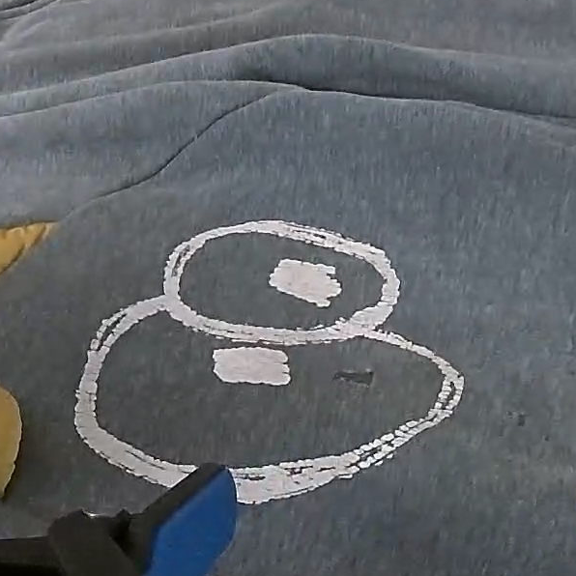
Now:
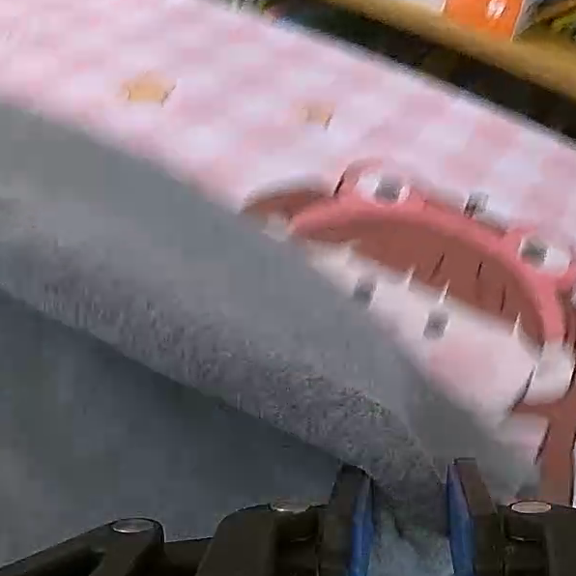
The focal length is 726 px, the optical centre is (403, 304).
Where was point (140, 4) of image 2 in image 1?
out of view
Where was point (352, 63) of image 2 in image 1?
out of view
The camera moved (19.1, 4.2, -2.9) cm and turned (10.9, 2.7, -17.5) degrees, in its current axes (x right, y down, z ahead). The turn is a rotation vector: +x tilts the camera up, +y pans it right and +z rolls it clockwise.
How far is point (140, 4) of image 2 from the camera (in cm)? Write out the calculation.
Match in image 1: out of view, so can't triangulate
Depth ≈ 51.9 cm
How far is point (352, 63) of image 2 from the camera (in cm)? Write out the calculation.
Match in image 1: out of view, so can't triangulate
Depth ≈ 50.1 cm
